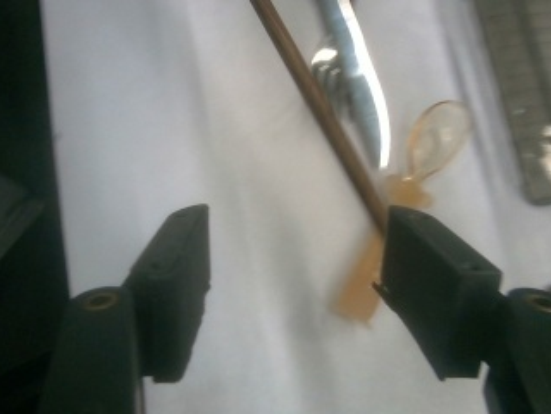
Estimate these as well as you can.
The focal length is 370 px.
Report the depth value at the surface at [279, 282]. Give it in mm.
184 mm
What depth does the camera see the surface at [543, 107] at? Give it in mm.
200 mm
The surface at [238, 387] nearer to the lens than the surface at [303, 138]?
yep
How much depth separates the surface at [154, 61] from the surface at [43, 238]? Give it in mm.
32 mm
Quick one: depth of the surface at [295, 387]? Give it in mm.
177 mm
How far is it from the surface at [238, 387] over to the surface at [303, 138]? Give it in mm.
127 mm
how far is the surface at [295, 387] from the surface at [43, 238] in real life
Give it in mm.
172 mm
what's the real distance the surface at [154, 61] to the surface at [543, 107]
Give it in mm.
205 mm
